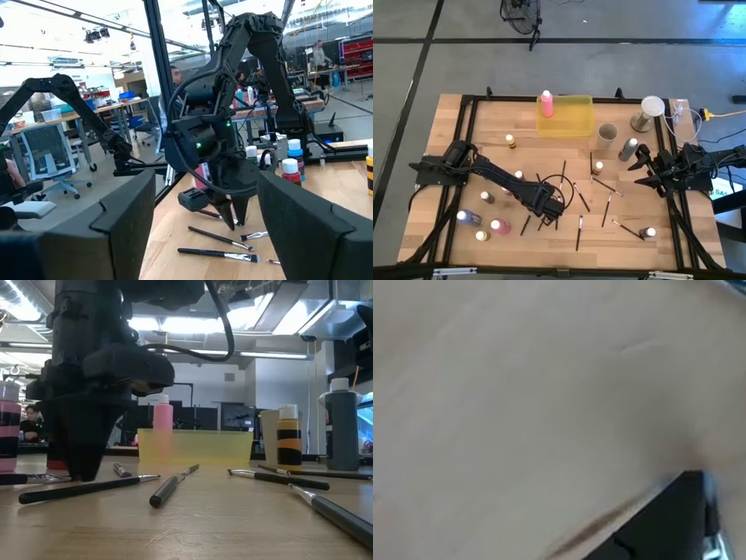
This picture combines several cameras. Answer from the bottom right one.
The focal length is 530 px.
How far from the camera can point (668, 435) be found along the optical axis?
10.8 cm

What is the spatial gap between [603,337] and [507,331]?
0.063ft

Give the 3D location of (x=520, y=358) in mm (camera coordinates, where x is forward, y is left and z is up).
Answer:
(111, 7, 12)

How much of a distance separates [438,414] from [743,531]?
2.74 inches

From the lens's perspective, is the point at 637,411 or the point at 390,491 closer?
the point at 637,411

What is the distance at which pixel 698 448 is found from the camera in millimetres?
107

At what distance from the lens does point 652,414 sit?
0.107 m

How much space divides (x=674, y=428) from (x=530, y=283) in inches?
1.59

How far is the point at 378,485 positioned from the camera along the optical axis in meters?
0.130

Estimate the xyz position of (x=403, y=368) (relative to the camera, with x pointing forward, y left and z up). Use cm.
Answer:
(11.9, 3.1, 1.1)

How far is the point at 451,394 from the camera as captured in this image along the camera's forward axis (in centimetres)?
11.8

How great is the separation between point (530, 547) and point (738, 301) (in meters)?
0.071

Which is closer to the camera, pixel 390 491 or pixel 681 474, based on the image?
pixel 681 474

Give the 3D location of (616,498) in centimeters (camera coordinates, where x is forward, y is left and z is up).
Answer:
(11.6, -1.3, -1.7)

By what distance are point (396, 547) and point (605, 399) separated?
6.1cm

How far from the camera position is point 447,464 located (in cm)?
12.4

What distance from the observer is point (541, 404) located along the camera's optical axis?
113mm

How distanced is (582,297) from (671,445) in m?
0.035

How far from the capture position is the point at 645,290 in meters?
0.100

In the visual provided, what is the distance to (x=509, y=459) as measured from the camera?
4.70 inches
